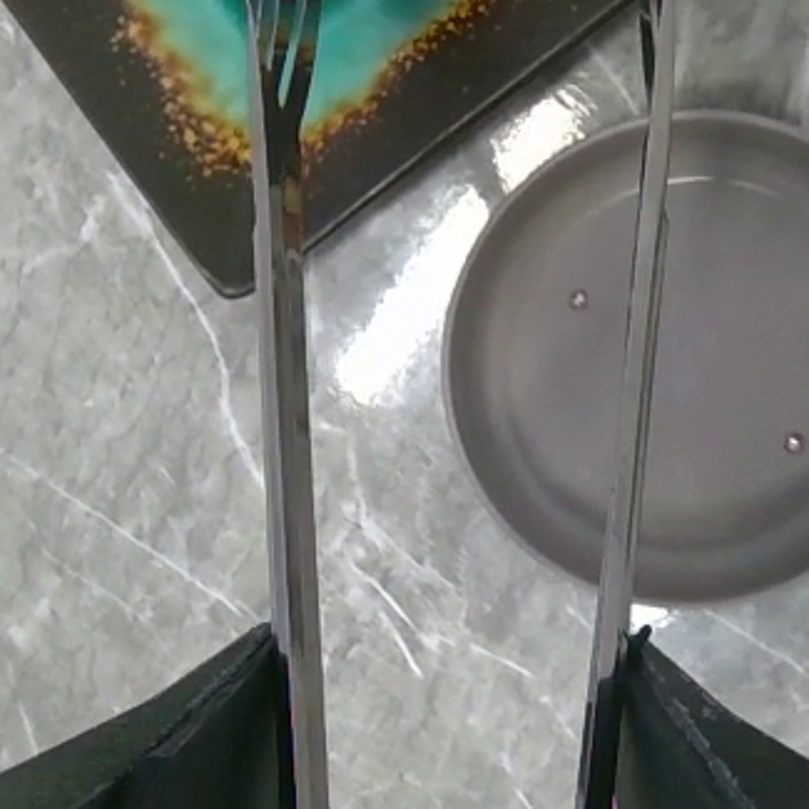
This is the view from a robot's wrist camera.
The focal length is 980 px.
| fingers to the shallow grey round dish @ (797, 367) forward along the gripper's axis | 10 centimetres |
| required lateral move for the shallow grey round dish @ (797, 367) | Right |
